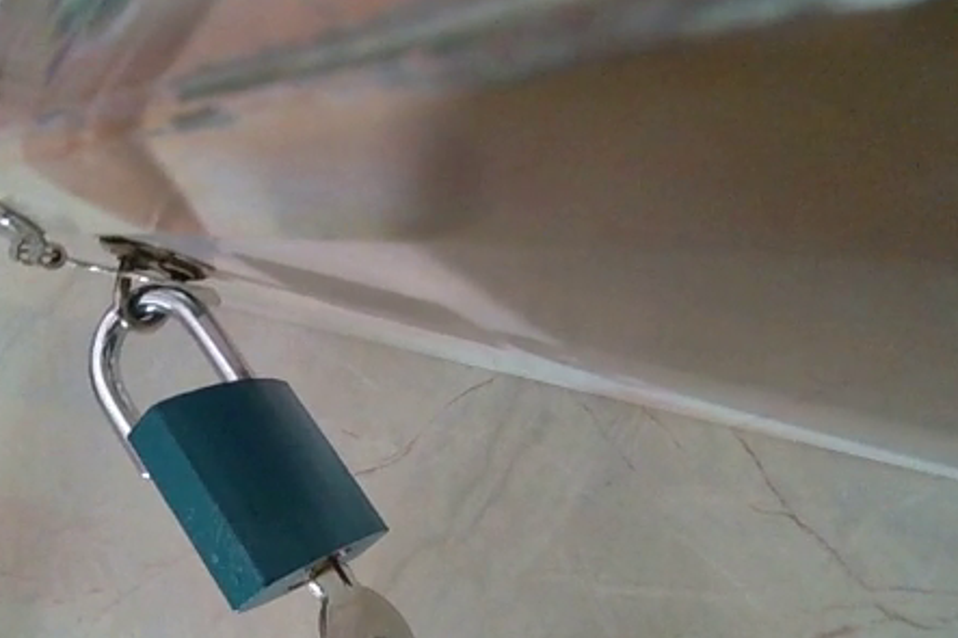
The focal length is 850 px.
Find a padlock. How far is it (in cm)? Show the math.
Pixel: (264, 500)
Endpoints: (154, 483), (291, 392)
Size in the image = √((291 − 154)² + (483 − 392)²) = 164 px
Actual size ≈ 2.0 cm
Distance = focal length × actual size / size in the image = 850 × 2.0 / 164 = 10.4 cm
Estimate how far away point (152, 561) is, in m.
0.21
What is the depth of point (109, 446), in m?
0.26
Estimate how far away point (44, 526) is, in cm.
28.1
